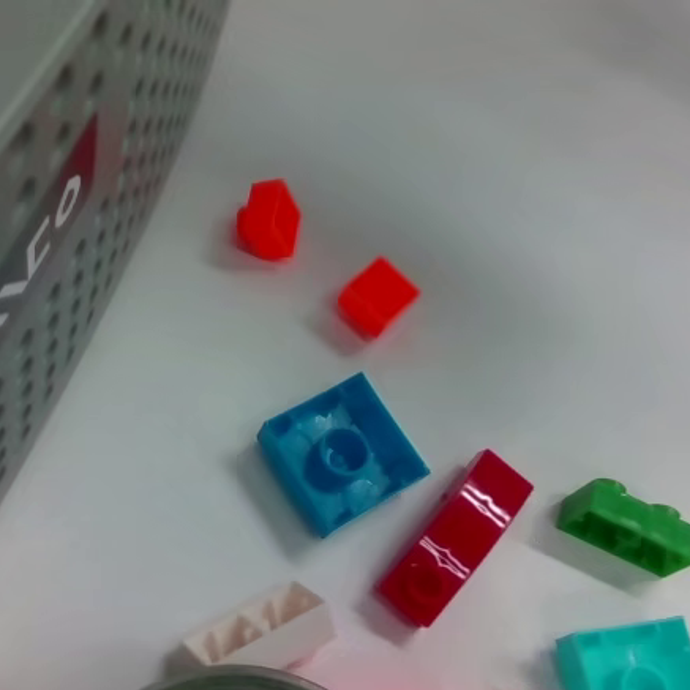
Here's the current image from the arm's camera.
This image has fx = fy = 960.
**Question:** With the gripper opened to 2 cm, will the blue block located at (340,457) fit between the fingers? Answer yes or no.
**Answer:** no

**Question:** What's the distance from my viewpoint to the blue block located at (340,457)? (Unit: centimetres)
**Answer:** about 24.6 cm

